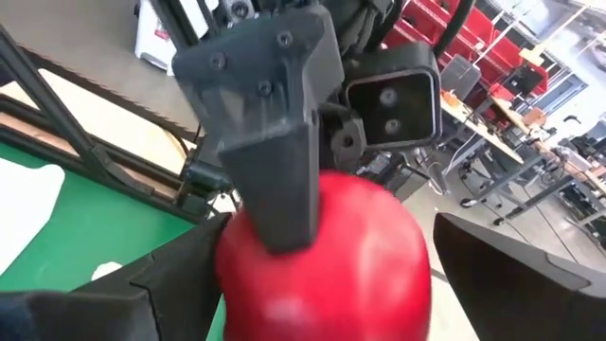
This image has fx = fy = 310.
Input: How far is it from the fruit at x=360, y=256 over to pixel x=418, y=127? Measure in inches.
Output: 4.5in.
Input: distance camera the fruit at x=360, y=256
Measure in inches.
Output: 3.1in.
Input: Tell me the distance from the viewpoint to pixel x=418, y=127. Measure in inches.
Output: 6.7in.
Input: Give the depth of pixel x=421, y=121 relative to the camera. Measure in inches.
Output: 6.6in.
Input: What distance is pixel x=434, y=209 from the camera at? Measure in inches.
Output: 120.8in.
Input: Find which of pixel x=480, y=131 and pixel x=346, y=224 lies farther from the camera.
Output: Pixel x=480, y=131.
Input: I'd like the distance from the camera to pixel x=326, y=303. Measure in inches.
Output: 3.0in.
